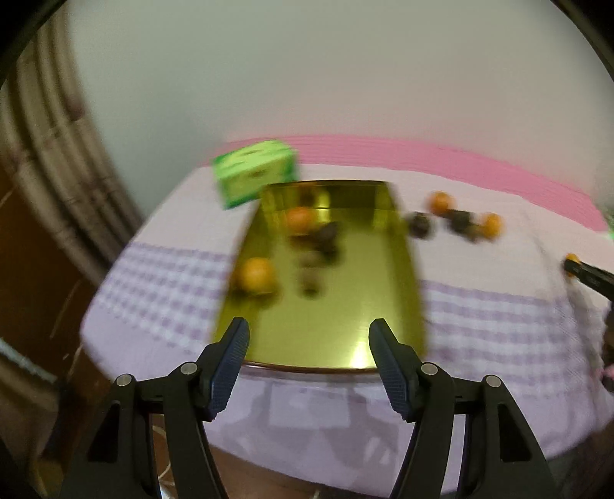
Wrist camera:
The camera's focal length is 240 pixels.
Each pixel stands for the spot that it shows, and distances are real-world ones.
Q1. Measure the spot at <475, 370> to the spot at <373, 198>, straight line. Answer in a sentence.
A1. Going straight from the spot at <475, 370> to the spot at <373, 198> covers 24.9 cm.

Q2. the spot at <136, 360> further than 10 cm from cam
(yes/no)
A2. Yes.

Q3. What is the distance between the camera and the spot at <475, 370>? Answer in a sentence.
A3. As far as I can tell, the spot at <475, 370> is 16.5 cm from the camera.

Q4. Estimate how far from the lens the spot at <409, 120> is. Answer in a sentence.
A4. The camera is separated from the spot at <409, 120> by 43.1 cm.

Q5. How far is the spot at <183, 124> from me, looking through this camera? Answer in a sentence.
A5. As far as I can tell, the spot at <183, 124> is 54.7 cm from the camera.

